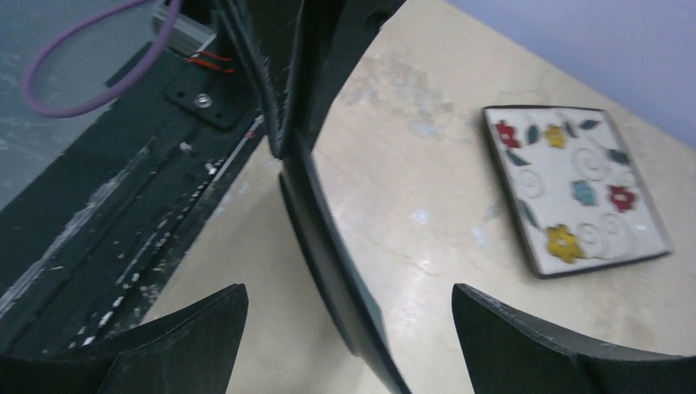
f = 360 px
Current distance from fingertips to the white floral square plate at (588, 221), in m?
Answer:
0.394 metres.
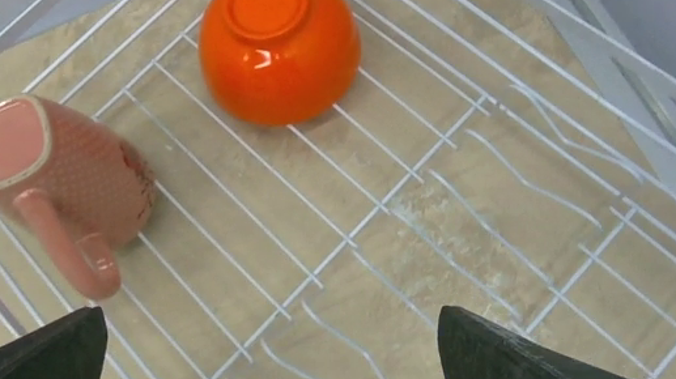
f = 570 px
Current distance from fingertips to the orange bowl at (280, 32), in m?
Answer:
0.224 metres.
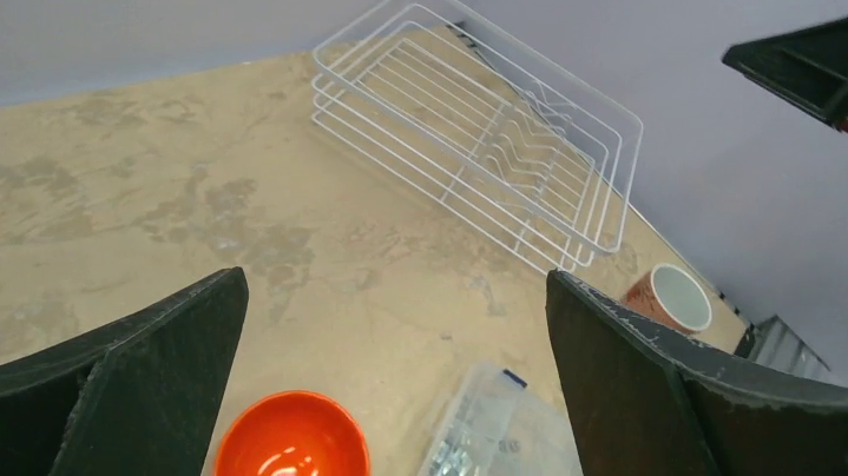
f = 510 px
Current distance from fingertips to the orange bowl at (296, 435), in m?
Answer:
0.313 metres.
